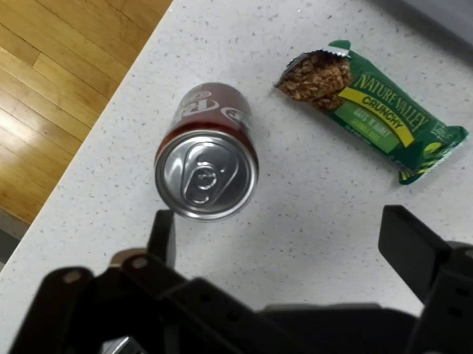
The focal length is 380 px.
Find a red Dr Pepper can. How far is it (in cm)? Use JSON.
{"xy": [206, 163], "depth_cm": 19.6}
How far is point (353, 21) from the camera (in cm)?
25.6
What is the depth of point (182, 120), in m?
0.20
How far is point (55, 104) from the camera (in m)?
1.20
